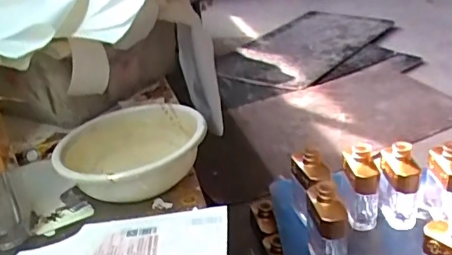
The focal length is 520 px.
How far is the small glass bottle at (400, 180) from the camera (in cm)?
107.7
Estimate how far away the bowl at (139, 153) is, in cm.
68.7
